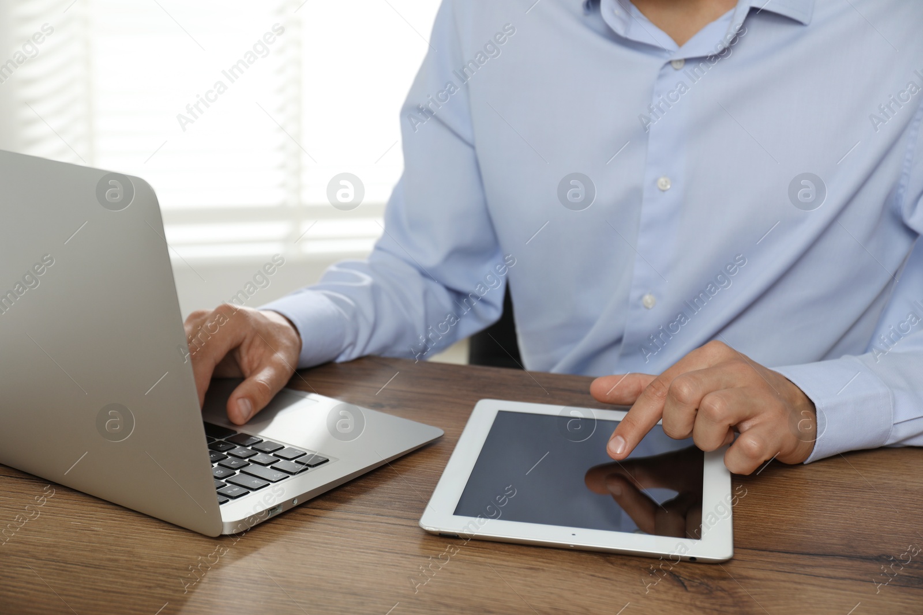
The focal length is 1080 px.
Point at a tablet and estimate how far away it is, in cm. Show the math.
Position in the image: (581, 485)
Edge pixels: (447, 468), (733, 504)
Size in the image = √((733 − 447)² + (504 − 468)²) = 288 px
Real size ≈ 17.7 cm
Depth = focal length × real size ÷ size in the image = 1080 × 17.7 ÷ 288 = 66.4 cm
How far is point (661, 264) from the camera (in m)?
1.012
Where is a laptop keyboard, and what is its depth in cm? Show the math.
Position in the image: (252, 462)
Edge pixels: (212, 460), (327, 462)
Size in the image = √((327 − 212)² + (462 − 460)²) = 115 px
Real size ≈ 7.4 cm
Depth = focal length × real size ÷ size in the image = 1080 × 7.4 ÷ 115 = 69.5 cm
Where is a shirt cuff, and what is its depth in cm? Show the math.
Position in the image: (844, 405)
Edge pixels: (810, 363), (879, 446)
Size in the image = √((879 − 810)² + (446 − 363)²) = 108 px
Real size ≈ 7.5 cm
Depth = focal length × real size ÷ size in the image = 1080 × 7.5 ÷ 108 = 75.0 cm
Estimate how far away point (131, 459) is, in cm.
61.3
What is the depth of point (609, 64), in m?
1.002
